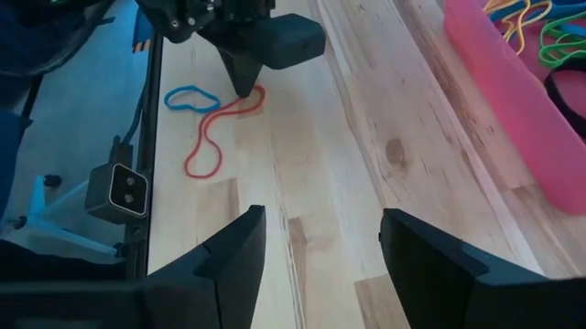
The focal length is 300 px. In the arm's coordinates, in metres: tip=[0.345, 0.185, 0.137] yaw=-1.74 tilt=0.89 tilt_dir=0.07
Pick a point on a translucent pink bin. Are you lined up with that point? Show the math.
Translucent pink bin: at (550, 146)
Going straight down, the gripper lands at: (363, 274)
Gap right in the picture ≈ 0.138 m
Gap up in the picture ≈ 0.073 m
Picture right, in the arm's axes = (cos(yaw), sin(yaw)) = (cos(-1.74), sin(-1.74)) = (-0.168, -0.986)
Picture up, in the arm's axes = (-sin(yaw), cos(yaw)) = (0.986, -0.168)
Move = gap right · picture right + gap up · picture up = 0.138 · (-0.168, -0.986) + 0.073 · (0.986, -0.168) = (0.049, -0.148) m
Goal = tip + move = (0.345, 0.185) + (0.049, -0.148) = (0.394, 0.037) m
Distance to move = √(0.049² + (-0.148)²) = 0.156 m
Lined up (within 0.02 m)? 0.156 ≥ 0.02, so no
